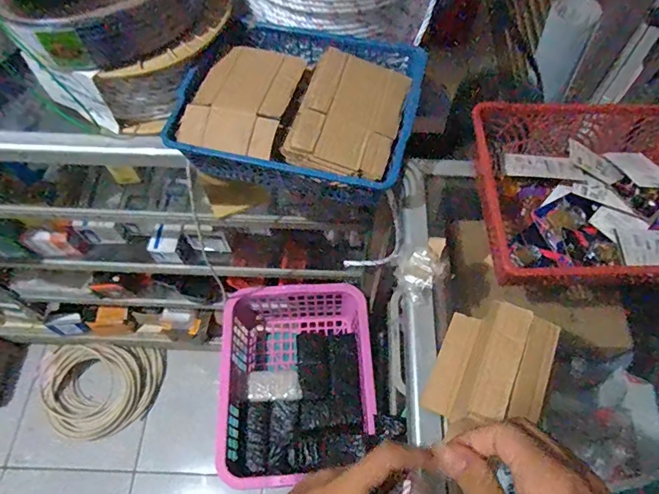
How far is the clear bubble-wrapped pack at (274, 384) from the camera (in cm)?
98.9
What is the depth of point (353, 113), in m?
0.559
